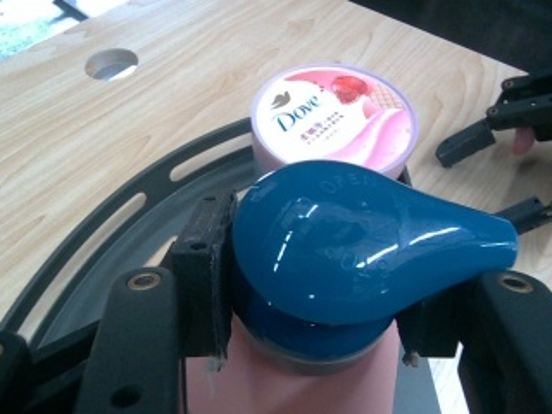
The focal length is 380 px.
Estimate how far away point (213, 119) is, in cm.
31.5
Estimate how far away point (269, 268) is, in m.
0.074
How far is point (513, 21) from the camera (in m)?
1.005
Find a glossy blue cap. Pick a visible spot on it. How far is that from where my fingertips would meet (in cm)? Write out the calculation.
Where the fingertips would meet: pixel (304, 232), depth ~ 11.4 cm
Glossy blue cap: pixel (352, 245), depth ~ 7.4 cm
Forward = object depth - fingertip depth = 7.4 - 11.4 = -4.0 cm
Right of the fingertips ~ 0.6 cm
Down from the fingertips ~ 0.0 cm
Distance = sqrt(forward**2 + right**2 + down**2) = sqrt((-4.0)**2 + 0.6**2 + 0.0**2) = 4.0 cm
